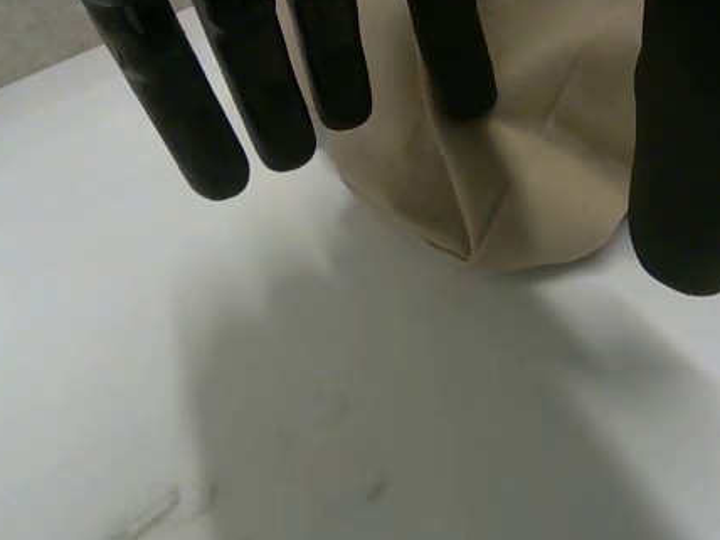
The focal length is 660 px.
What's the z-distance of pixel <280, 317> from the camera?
It's about 19.5 cm away.
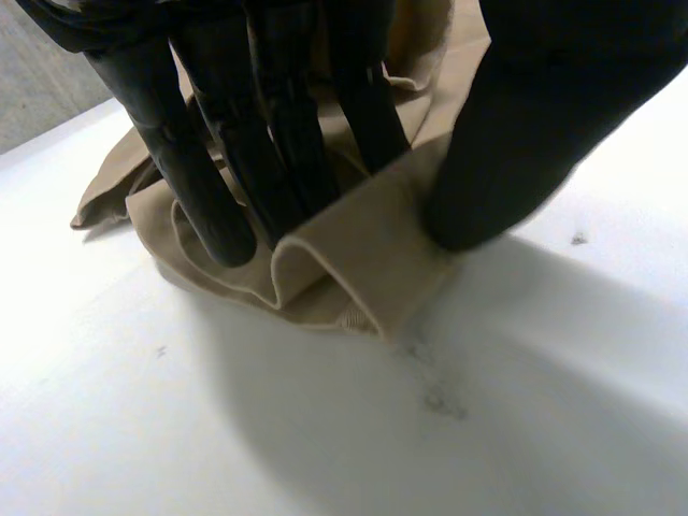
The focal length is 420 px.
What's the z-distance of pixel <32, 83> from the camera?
It's about 54.9 cm away.
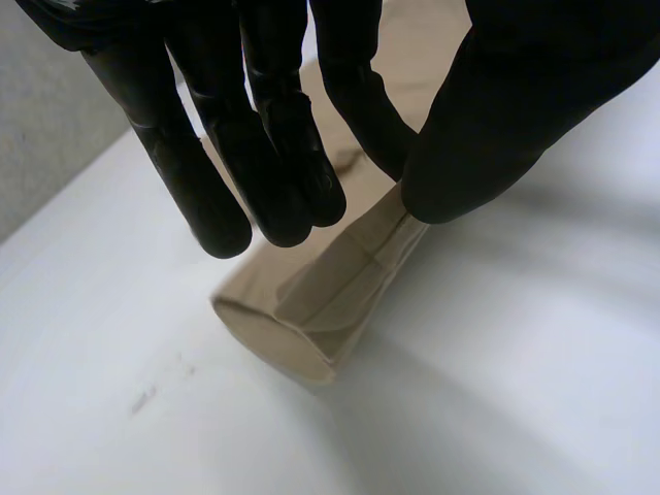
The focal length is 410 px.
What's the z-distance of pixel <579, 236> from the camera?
It's about 27.8 cm away.
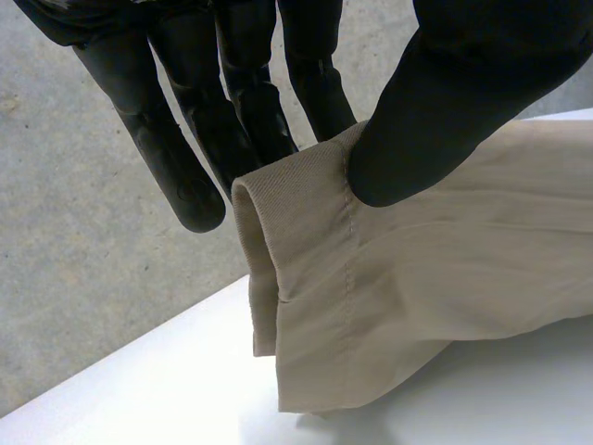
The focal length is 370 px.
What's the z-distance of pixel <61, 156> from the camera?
It's about 55.5 cm away.
